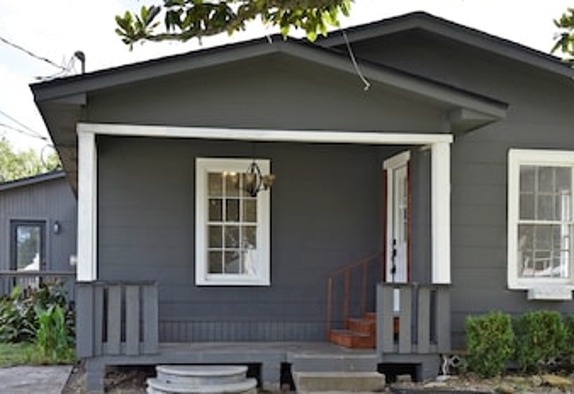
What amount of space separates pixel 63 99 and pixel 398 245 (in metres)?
4.20

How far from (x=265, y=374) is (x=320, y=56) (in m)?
3.33

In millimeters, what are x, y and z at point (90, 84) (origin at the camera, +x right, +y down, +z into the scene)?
(-1874, -1070, 6940)

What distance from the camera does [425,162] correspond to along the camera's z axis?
316 inches

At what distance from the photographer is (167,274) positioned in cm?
858

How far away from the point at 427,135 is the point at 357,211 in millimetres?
1804

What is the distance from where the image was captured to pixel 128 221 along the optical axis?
28.0 feet

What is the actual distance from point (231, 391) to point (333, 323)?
2.45 meters

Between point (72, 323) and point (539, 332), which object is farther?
point (72, 323)

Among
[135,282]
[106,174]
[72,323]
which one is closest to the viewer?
[135,282]

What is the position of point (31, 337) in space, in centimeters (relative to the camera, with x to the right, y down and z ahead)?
(-436, 240, 1213)

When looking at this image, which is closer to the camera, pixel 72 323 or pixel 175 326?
pixel 175 326

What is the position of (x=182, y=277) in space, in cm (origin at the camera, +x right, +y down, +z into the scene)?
(-127, 98, 862)

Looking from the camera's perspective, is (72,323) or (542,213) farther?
(72,323)

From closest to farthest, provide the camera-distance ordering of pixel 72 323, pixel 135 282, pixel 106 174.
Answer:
pixel 135 282 < pixel 106 174 < pixel 72 323

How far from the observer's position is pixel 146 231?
28.1ft

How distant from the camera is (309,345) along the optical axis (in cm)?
836

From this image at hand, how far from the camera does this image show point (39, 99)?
6806 millimetres

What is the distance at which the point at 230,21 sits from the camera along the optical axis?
15.7 feet

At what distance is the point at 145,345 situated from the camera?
23.8ft

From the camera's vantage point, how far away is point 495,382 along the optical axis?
7.21m

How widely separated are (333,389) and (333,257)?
2.29 metres

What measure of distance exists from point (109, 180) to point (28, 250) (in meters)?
9.53
